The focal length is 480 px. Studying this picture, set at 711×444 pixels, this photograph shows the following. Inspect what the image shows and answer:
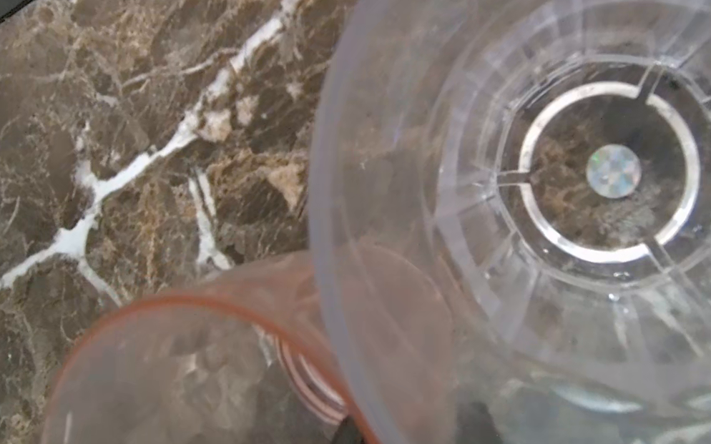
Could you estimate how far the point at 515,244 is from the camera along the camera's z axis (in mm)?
138

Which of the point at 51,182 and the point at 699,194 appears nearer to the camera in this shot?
the point at 699,194

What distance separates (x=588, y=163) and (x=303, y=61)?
0.096 metres

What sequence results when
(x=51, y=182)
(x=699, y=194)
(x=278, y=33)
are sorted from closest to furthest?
(x=699, y=194), (x=278, y=33), (x=51, y=182)

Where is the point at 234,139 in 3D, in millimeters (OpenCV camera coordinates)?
(-42, -28, 176)

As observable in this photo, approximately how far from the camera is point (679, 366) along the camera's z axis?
0.126m

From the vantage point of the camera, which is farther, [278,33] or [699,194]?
[278,33]

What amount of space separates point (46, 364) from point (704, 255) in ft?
0.830

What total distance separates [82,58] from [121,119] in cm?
3.0

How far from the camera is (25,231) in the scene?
8.91 inches

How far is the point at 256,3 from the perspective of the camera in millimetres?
165

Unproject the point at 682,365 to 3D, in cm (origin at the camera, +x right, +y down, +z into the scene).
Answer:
(8.9, 3.6, 12.6)

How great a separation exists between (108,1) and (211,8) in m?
0.049

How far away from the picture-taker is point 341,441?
8.9 cm

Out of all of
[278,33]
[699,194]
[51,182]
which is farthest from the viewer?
[51,182]

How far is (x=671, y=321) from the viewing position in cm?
12.5

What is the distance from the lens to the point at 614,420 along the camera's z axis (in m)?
0.135

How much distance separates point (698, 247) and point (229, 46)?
0.159 meters

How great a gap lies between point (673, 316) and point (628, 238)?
23 millimetres

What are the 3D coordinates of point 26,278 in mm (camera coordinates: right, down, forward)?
(-140, 21, 230)

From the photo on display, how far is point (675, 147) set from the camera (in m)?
0.117

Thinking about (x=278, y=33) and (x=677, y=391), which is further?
(x=278, y=33)

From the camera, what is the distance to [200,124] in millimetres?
181
